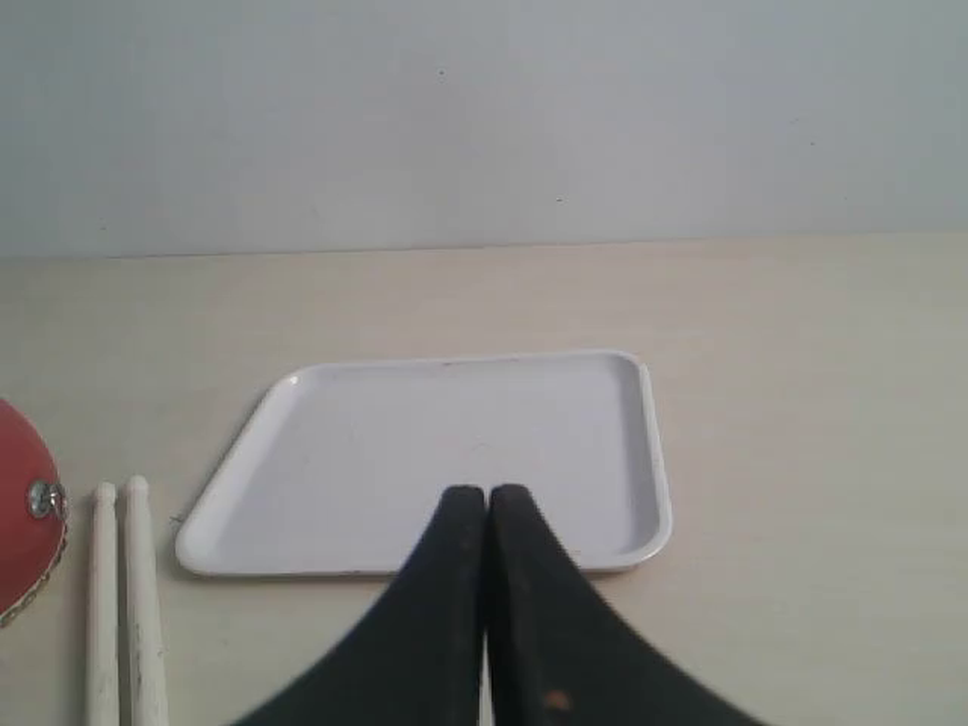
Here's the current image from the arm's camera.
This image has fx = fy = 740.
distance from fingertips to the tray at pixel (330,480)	13 in.
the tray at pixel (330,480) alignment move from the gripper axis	Left: 3 in, then down: 6 in.
